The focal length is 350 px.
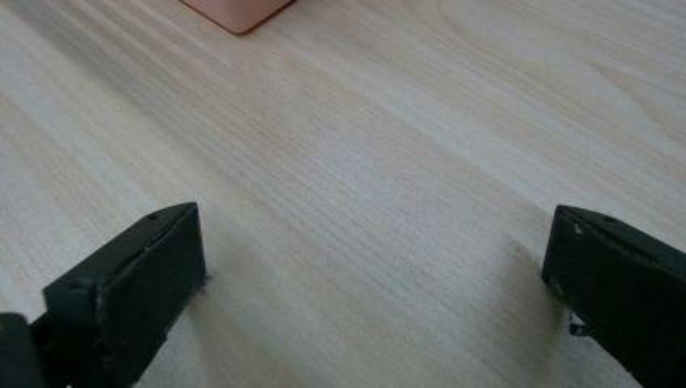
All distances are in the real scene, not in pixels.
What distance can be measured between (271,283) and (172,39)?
0.14 m

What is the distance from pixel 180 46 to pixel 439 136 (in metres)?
0.14

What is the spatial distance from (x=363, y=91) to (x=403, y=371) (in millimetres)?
115

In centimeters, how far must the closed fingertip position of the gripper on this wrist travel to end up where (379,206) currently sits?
2.1

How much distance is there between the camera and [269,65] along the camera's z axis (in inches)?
6.69

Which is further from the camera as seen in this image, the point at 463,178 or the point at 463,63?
the point at 463,63

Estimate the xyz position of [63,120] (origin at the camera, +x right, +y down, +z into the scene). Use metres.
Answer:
(-0.124, -0.033, 0.156)

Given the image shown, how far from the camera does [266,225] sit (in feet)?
0.43

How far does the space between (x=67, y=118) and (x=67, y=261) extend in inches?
2.77

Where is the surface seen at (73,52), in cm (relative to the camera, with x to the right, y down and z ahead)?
(-13.6, -7.2, 17.7)

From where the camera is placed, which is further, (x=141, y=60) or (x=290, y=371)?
(x=141, y=60)

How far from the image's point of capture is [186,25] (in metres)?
0.19

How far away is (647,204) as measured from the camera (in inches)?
5.24

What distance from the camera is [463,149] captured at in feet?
0.48

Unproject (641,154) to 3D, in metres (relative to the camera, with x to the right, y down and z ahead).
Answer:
(0.124, -0.016, 0.144)

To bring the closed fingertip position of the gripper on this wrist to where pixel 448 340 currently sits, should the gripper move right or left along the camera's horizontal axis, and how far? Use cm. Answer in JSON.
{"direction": "right", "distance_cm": 2.5}

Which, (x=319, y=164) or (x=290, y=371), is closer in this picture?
(x=290, y=371)

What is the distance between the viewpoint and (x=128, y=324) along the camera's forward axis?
2.44 inches

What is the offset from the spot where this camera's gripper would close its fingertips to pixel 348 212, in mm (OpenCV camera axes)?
(-6, 1, 19)

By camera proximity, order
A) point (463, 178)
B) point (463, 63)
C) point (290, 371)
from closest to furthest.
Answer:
point (290, 371)
point (463, 178)
point (463, 63)

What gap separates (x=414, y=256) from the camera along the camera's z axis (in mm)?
124

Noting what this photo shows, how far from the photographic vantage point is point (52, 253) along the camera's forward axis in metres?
0.13

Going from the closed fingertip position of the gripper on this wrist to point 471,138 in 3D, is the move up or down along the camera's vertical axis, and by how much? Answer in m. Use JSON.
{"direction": "up", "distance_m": 0.030}

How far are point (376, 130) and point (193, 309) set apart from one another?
0.10 meters

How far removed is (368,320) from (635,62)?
18.0 cm

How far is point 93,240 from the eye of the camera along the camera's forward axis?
12.8cm

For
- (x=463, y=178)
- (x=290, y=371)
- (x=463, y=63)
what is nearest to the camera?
(x=290, y=371)
